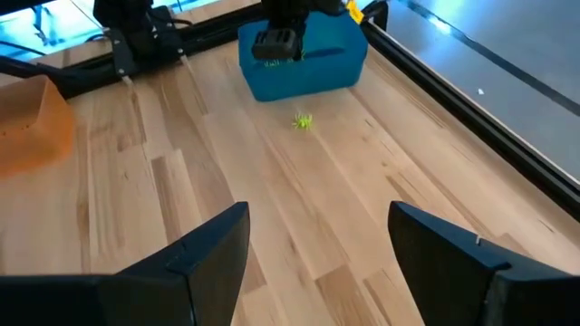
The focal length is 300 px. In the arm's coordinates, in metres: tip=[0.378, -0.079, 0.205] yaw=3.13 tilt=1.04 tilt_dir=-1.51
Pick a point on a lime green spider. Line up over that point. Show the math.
Lime green spider: at (303, 119)
Spot straight below the gripper: (334, 322)
Offset right in the image ≈ -0.025 m
Offset up in the image ≈ 0.263 m
Image right, in the arm's axes = (cos(yaw), sin(yaw)) = (cos(3.13), sin(3.13)) = (-1.000, 0.012)
Image up, in the arm's axes = (-sin(yaw), cos(yaw)) = (-0.012, -1.000)
Move = offset right * image right + offset up * image up = -0.025 * (-1.000, 0.012) + 0.263 * (-0.012, -1.000) = (0.022, -0.263) m
Target = tip + move = (0.378, -0.079) + (0.022, -0.263) = (0.400, -0.342) m
Distance to move = sqrt(0.022^2 + (-0.263)^2) = 0.264 m
Lined up before moving (within 0.02 m)? 0.264 >= 0.02, so no
